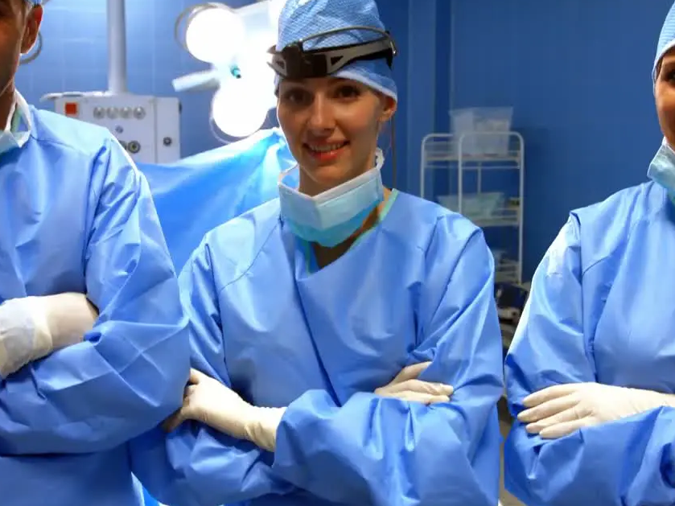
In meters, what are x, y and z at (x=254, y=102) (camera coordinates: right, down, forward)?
(-0.24, -0.43, 2.24)

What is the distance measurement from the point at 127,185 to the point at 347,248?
15.3 inches

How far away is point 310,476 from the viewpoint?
114cm

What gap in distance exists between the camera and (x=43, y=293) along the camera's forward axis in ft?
3.89

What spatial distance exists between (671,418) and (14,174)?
3.41 feet

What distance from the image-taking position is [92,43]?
387cm

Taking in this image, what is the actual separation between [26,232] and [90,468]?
37 cm

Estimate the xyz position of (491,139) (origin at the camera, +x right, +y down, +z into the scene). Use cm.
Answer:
(74, -55, 381)

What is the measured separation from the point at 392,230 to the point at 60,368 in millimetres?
580

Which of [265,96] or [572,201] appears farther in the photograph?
[572,201]

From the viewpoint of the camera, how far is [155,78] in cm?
402

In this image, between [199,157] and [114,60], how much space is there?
92 centimetres

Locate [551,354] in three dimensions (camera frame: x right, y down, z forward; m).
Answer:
(0.34, 0.16, 1.25)

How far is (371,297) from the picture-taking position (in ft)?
4.25

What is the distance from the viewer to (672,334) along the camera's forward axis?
122 centimetres

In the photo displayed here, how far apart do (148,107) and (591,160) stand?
1.99 metres

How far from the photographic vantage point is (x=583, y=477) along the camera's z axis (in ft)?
3.67

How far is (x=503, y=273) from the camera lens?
3935mm

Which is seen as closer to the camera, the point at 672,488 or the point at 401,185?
the point at 672,488

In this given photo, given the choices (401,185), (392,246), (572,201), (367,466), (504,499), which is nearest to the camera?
(367,466)

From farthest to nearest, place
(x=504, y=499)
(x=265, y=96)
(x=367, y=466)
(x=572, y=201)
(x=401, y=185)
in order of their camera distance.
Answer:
(x=401, y=185) → (x=572, y=201) → (x=504, y=499) → (x=265, y=96) → (x=367, y=466)

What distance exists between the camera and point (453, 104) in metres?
4.59

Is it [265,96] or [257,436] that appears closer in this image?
[257,436]
